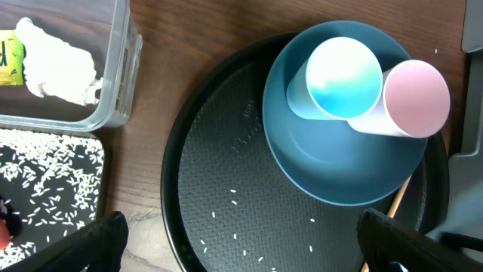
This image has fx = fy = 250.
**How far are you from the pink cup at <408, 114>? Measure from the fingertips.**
Around 218 mm.

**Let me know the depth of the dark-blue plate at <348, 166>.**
Around 302 mm.

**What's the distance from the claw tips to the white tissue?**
Around 244 mm.

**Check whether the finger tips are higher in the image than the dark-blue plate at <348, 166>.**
No.

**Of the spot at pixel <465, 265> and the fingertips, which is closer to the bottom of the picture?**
The spot at pixel <465, 265>.

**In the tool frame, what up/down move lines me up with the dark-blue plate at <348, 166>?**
Down 94 mm.

